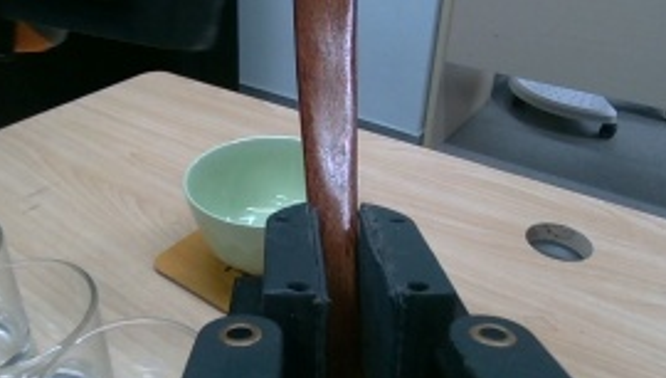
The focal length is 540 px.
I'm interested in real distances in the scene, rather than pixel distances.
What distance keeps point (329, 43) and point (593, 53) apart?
148.6cm

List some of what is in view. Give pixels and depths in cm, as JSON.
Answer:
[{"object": "small green bowl", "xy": [245, 198], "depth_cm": 42.6}, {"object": "dark brown wooden spoon", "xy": [326, 77], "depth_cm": 10.2}]

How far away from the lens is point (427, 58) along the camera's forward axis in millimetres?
1627

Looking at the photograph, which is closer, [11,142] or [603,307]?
[603,307]

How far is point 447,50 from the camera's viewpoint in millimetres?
1613

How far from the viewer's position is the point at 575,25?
4.586 feet

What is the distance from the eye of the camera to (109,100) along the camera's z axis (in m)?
0.643

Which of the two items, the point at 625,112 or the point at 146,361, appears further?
the point at 625,112

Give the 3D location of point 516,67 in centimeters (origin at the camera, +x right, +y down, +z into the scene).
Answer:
(49.8, -32.9, 152.7)

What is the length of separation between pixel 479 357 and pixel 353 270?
0.111 feet

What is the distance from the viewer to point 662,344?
0.351 m

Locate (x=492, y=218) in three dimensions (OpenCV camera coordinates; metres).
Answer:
(0.132, 0.026, 0.461)

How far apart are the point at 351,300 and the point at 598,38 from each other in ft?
4.900

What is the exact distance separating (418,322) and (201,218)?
0.923ft

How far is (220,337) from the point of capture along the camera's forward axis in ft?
0.219

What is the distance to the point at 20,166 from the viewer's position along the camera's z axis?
1.638 ft

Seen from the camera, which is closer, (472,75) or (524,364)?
(524,364)

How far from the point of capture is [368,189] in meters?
0.492
